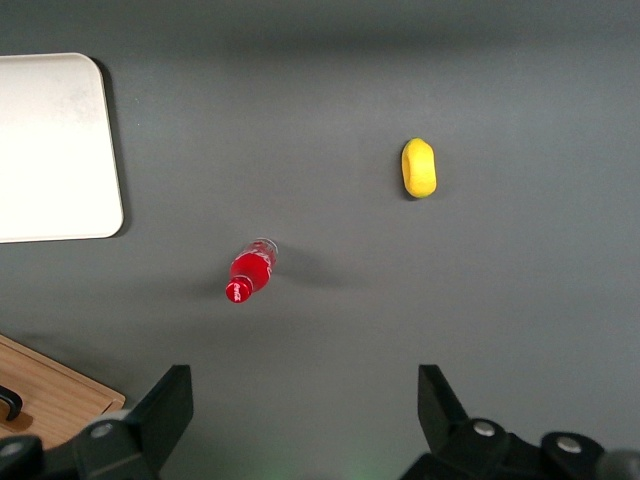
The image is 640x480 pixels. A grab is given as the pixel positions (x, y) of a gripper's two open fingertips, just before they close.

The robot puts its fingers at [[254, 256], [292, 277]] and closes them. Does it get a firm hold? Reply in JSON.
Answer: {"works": false, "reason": "misses"}

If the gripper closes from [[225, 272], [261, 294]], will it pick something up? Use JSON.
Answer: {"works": true}

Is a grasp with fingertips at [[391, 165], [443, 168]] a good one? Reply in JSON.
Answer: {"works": true}

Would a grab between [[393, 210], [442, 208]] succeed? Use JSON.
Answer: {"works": false, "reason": "misses"}

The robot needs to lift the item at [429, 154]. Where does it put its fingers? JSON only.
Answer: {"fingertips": [[396, 170], [436, 166]]}

